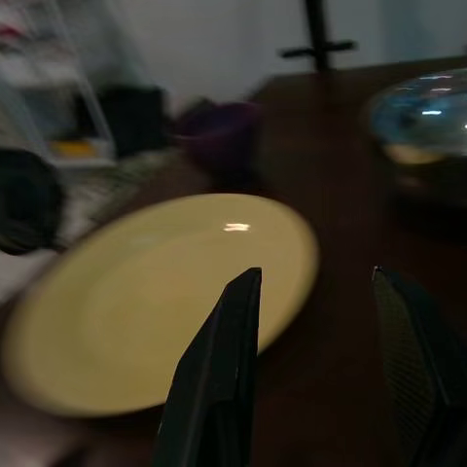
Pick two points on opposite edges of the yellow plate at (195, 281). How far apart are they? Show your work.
True span ≈ 20.5 cm
Edge pixels: (10, 381), (305, 223)
Apparent span = √((305 - 10)² + (381 - 223)²) = 335 px
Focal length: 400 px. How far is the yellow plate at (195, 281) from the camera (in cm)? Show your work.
Depth = focal length · true span / apparent span = 400 · 20.5 / 335 = 24.5 cm
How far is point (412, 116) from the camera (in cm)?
30.6
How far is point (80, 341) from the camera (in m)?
0.240
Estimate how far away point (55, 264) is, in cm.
33.6
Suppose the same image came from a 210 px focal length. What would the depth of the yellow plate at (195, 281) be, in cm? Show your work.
Depth = focal length · true span / apparent span = 210 · 20.5 / 335 = 12.9 cm
